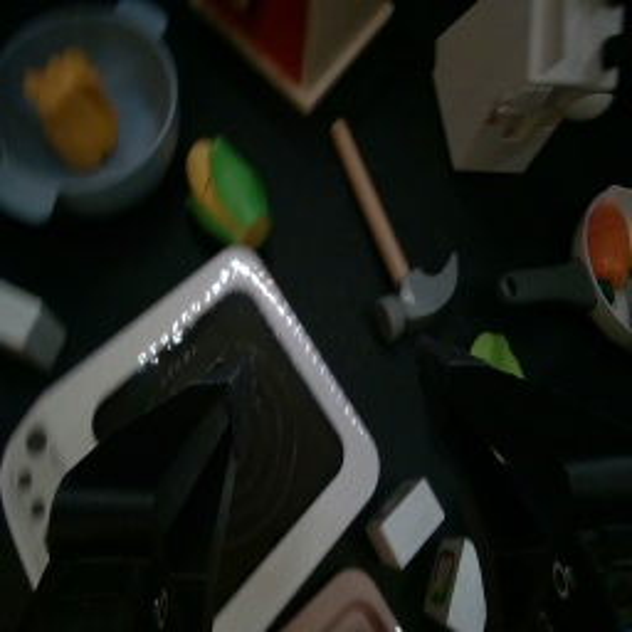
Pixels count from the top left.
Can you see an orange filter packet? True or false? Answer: False
Which object lies further away from the lens, the spot at x=287, y=65 or the spot at x=156, y=161? Answer: The spot at x=287, y=65
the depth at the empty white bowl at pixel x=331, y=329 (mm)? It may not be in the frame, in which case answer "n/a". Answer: n/a
